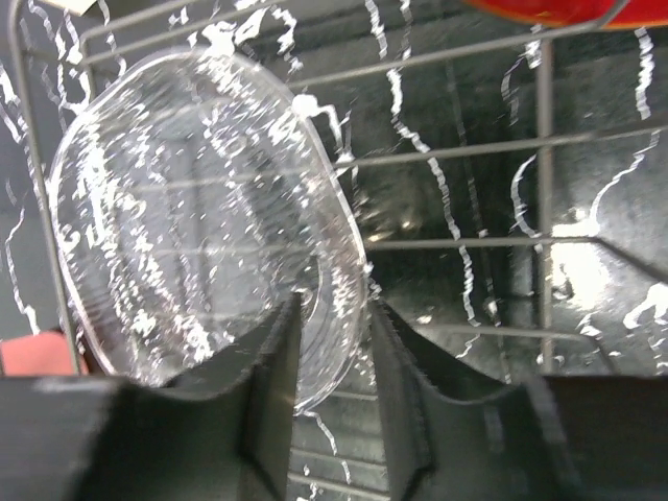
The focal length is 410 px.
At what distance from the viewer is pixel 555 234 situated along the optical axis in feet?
0.478

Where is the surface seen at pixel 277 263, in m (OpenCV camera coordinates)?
(-0.029, 0.004, 0.193)

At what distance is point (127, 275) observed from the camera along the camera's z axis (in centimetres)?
23.5

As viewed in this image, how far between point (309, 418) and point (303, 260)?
80 mm

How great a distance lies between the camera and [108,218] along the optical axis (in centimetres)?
23.2

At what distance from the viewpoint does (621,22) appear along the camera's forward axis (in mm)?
128

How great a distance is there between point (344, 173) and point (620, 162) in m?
0.099

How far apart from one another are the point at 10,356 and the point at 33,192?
101 mm

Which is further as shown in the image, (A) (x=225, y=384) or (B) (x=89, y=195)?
(B) (x=89, y=195)

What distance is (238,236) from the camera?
0.199 meters

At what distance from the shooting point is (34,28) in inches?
9.06

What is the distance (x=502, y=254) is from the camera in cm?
15.4

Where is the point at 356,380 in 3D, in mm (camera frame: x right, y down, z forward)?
(8, 58, 188)

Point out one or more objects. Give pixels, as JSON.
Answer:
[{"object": "clear glass bowl", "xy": [198, 220]}]

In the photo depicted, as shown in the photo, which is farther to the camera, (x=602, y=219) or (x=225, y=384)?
(x=602, y=219)

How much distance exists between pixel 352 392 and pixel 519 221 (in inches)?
4.15

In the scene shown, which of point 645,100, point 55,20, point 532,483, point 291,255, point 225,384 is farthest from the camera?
point 55,20

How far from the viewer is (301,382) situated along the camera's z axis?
0.195 meters
